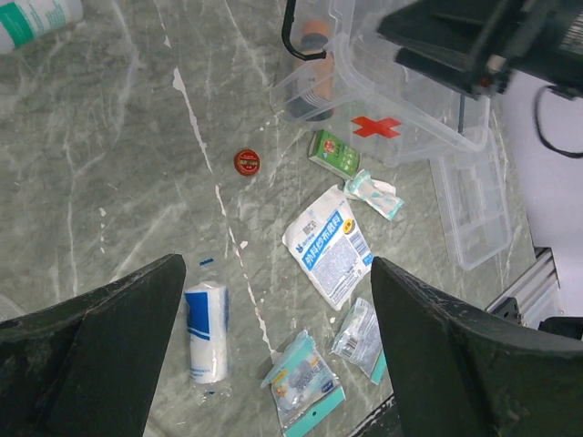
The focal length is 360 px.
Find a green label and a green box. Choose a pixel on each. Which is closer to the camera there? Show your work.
Green label: pixel (19, 35), depth ≈ 23.8 cm
Green box: pixel (329, 152), depth ≈ 39.6 cm
Comparison: 23.8 < 39.6
Closer to the camera: green label
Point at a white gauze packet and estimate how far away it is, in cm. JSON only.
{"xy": [324, 240], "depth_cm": 38.9}
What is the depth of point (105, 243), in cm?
28.6
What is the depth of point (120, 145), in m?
0.30
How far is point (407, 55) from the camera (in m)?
0.32
